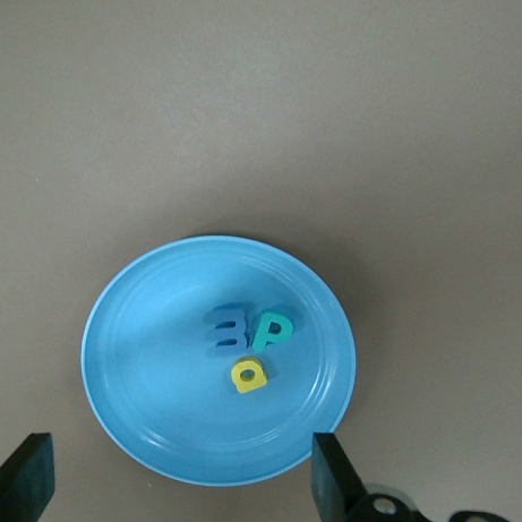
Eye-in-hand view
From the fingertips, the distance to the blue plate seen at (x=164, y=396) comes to 182 millimeters.
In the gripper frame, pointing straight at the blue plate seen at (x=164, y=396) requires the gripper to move down.
